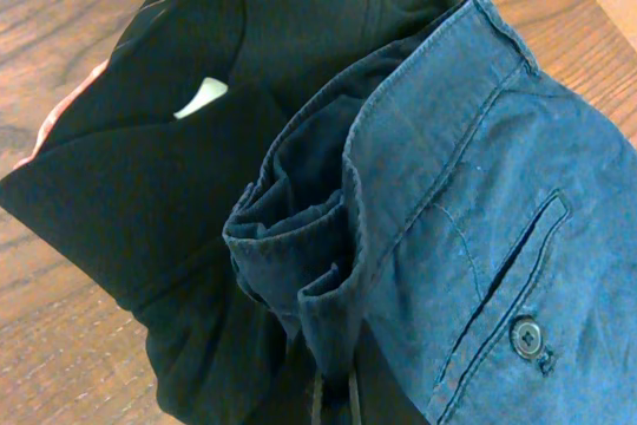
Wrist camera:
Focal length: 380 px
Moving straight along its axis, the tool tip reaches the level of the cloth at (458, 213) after 8.7 centimeters.
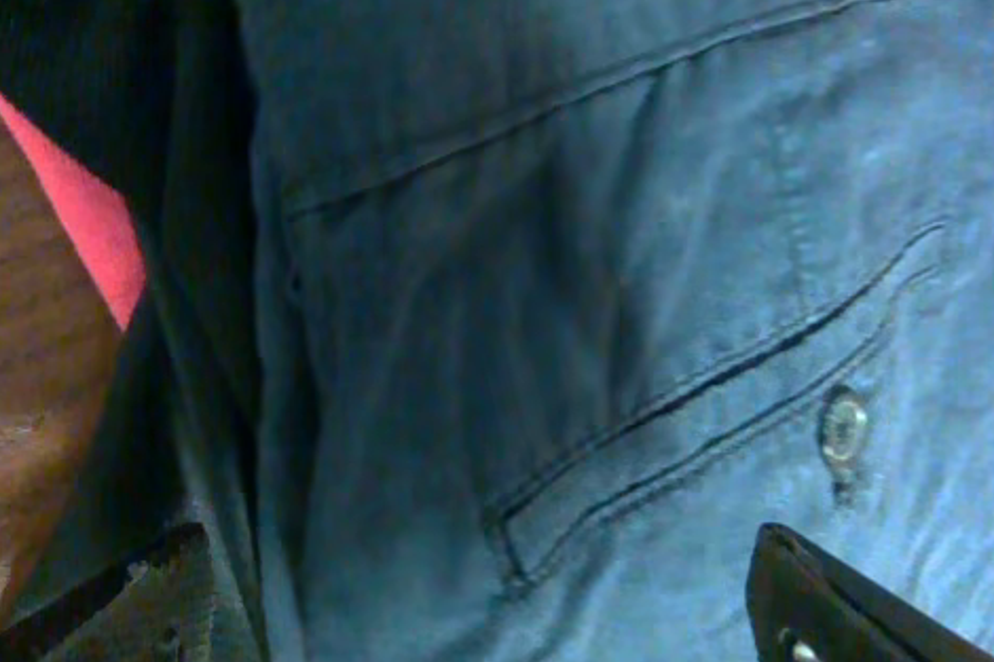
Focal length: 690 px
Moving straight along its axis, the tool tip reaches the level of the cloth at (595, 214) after 3.8 centimeters.
